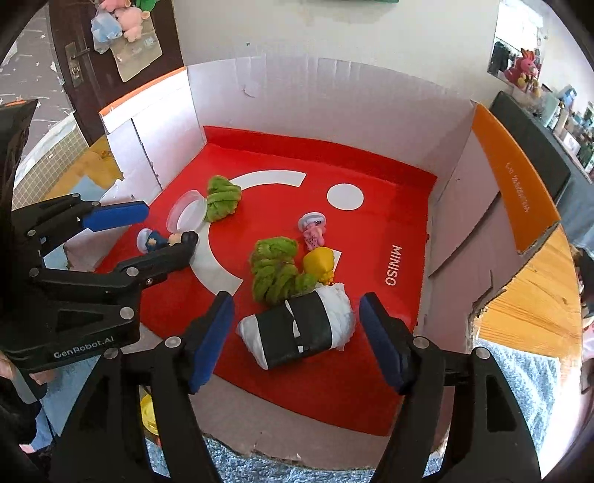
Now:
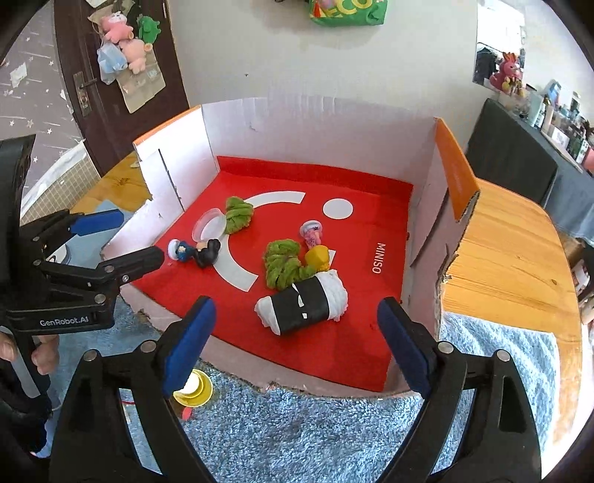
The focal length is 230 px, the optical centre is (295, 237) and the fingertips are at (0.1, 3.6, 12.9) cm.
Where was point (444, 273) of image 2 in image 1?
[482, 307]
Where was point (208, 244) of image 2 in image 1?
[182, 238]
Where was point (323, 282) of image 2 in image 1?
[326, 301]
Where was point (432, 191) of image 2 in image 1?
[465, 190]
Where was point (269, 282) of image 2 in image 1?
[256, 296]
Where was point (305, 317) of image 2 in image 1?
[301, 351]
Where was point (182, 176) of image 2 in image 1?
[160, 150]
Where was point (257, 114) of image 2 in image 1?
[252, 77]
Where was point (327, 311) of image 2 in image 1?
[330, 340]
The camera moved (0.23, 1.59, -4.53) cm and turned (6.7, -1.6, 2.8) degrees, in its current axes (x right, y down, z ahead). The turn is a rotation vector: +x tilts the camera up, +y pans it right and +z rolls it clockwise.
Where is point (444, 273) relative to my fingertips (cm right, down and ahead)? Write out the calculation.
Match in image 1: (482, 307)
Lens distortion: too large to triangulate
Estimated depth: about 11.7 cm
Right of the camera: about 9.1 cm
Down from the camera: about 2.2 cm
From the fingertips = (right, down, depth) - fingertips = (9.1, 2.2, 11.7) - (0.1, 3.6, 12.9) = (9.0, -1.4, -1.2) cm
Would closing now pinch that exact spot? no
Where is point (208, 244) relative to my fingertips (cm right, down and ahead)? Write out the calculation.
Match in image 1: (182, 238)
Lens distortion: small
Without the rotation = (182, 238) rotated by (-6.7, 1.6, -2.8) degrees = (190, 270)
Parallax in y = 270 - 244 = 26 px
Pixels from centre = 270 - 237 = 33 px
Depth = (focal length * move down - pixels from centre * move ahead) / parallax = (230 * 1.59 - 33 * (-4.53)) / 26 = (365.7 - (-149.49)) / 26 = 515.19 / 26 = 19.8 cm
Right of the camera: about -7.9 cm
Down from the camera: about 0.7 cm
From the fingertips = (right, down, depth) - fingertips = (-7.9, 0.7, 19.8) - (0.1, 3.6, 12.9) = (-8.0, -2.9, 6.9) cm
Would closing now pinch that exact spot? no
